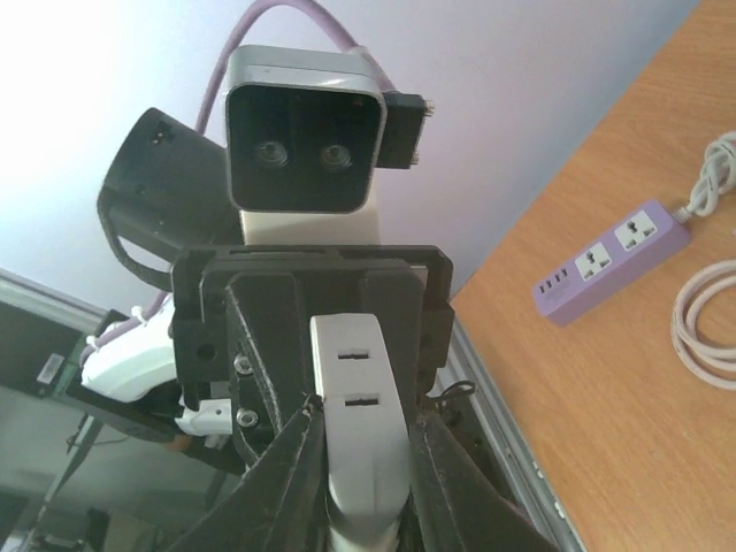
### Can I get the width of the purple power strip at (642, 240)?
5.4 centimetres

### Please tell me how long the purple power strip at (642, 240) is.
15.6 centimetres

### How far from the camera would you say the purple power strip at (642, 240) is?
42.9 centimetres

